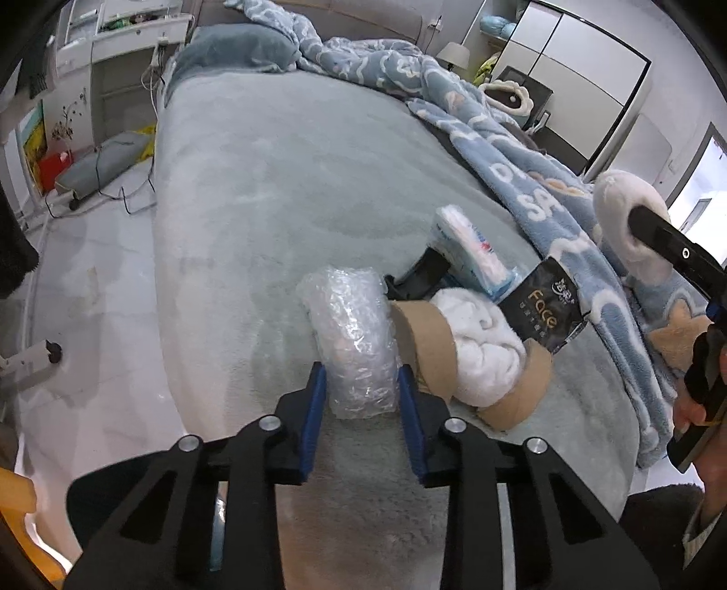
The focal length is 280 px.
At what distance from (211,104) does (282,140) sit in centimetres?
21.1

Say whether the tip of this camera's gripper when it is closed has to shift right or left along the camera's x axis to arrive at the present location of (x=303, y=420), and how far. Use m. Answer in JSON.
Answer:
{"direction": "left", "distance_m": 0.018}

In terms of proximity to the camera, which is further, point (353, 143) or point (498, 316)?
point (353, 143)

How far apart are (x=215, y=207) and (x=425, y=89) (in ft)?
2.341

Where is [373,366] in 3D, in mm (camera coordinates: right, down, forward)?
(5, 27, 113)

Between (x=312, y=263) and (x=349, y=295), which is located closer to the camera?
(x=349, y=295)

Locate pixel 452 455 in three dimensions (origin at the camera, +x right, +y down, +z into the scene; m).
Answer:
(0.026, 0.044, 0.068)

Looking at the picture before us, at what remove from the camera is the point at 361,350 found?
4.44 inches

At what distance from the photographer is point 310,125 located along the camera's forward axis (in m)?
0.338

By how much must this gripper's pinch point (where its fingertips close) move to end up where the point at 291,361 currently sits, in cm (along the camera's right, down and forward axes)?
(-3.6, -0.3, 0.9)

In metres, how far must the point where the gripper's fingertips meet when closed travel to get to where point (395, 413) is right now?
0.029

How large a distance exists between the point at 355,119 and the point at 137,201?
2.698ft

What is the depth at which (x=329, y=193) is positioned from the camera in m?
0.237

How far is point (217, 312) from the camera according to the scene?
0.153 meters

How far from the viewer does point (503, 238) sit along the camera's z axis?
0.978 feet

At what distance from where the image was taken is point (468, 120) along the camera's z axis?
47.2 centimetres

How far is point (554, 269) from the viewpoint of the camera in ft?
0.534

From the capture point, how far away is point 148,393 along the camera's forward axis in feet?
1.418

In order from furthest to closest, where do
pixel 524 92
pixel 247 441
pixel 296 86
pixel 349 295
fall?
pixel 524 92 → pixel 296 86 → pixel 349 295 → pixel 247 441

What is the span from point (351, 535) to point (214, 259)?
18.4cm

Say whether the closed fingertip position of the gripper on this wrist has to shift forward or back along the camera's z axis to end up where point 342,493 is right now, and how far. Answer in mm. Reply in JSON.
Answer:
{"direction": "back", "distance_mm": 24}

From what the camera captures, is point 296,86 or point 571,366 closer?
point 571,366

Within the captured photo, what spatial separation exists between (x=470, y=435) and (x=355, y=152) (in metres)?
0.329

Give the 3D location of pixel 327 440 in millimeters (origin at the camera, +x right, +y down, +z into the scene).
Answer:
(-16, 66, 120)

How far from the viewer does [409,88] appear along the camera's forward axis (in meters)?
0.646

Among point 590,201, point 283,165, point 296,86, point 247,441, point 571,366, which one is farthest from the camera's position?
point 296,86

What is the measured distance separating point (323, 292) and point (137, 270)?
0.749 metres
